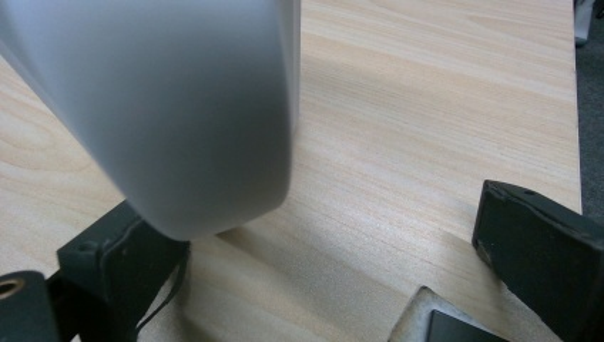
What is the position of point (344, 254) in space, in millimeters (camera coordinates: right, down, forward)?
(14, 27, 98)

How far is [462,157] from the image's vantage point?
0.401 ft

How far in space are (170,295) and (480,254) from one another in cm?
9.6

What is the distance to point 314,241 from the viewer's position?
0.101 metres

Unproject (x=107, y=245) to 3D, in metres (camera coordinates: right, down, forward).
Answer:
(-0.035, 0.014, 0.056)

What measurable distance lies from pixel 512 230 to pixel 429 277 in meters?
0.030

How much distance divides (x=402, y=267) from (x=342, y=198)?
30 millimetres

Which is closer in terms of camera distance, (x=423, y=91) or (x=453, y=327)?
(x=453, y=327)

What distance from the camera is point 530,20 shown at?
0.189m

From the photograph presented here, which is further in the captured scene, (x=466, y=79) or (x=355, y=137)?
(x=466, y=79)

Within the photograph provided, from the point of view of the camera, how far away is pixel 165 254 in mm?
74

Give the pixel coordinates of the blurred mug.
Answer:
(177, 107)

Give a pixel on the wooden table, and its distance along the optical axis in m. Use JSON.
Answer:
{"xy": [428, 107], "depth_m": 0.140}

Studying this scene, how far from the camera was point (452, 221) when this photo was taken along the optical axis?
0.105 metres

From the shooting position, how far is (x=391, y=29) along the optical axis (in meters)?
0.183

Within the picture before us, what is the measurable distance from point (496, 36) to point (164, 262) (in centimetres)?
20.5

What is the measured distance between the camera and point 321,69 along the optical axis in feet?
0.519

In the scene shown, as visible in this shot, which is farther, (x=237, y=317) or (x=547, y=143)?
(x=547, y=143)

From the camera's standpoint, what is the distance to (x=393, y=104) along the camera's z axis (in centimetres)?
14.1
